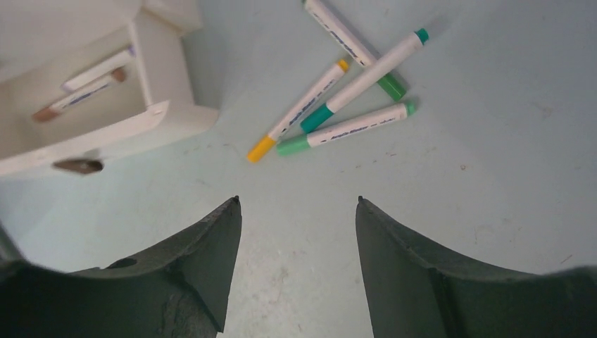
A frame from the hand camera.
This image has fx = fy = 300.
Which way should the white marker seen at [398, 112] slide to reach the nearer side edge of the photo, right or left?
Right
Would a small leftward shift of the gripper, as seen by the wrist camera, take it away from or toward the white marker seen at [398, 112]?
Away from
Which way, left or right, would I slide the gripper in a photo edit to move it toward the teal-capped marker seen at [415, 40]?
Right
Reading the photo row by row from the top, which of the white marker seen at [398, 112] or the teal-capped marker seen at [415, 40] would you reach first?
The teal-capped marker
